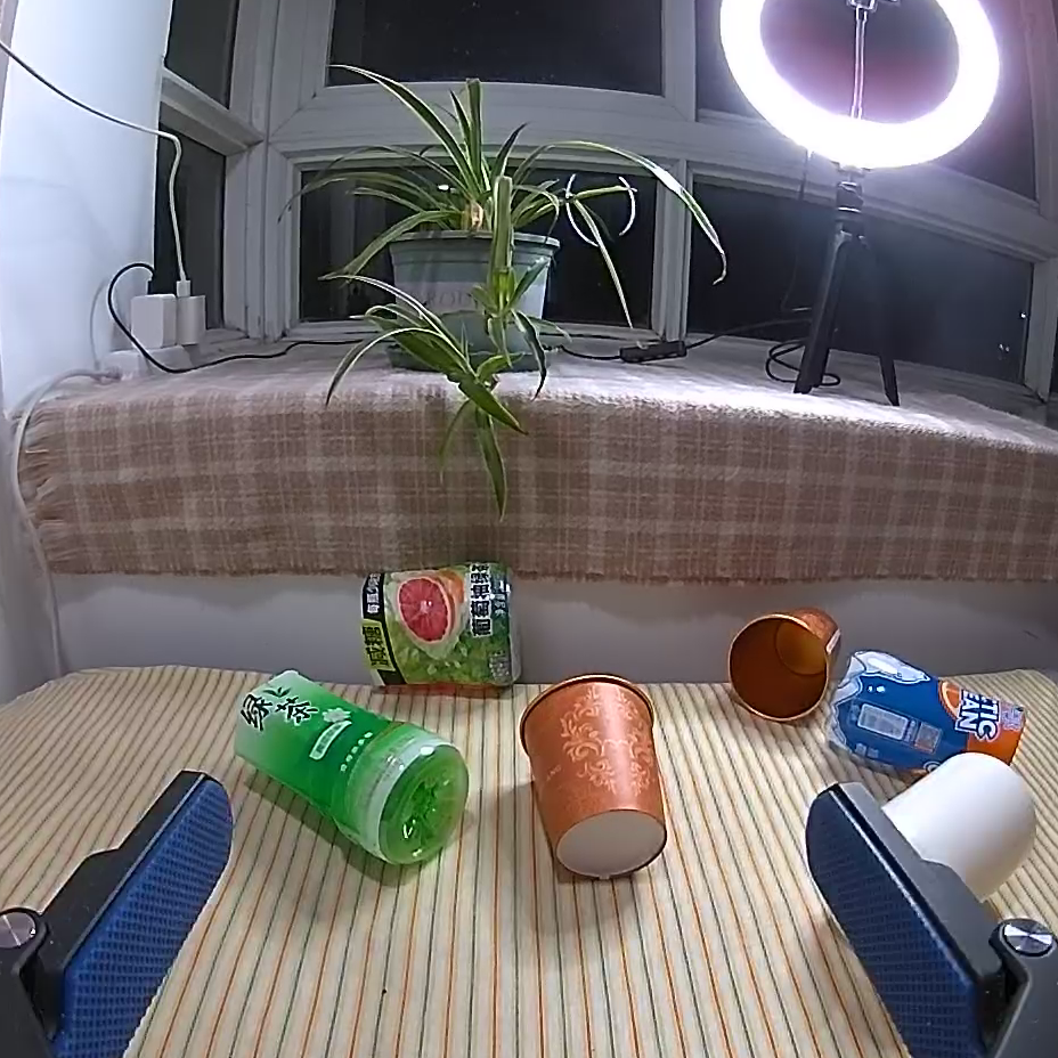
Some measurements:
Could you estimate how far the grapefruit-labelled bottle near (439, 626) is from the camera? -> 43.0 cm
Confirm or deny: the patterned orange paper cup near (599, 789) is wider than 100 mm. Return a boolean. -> False
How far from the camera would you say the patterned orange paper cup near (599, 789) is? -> 29.6 cm
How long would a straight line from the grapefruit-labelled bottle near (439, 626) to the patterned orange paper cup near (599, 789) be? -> 17.0 cm
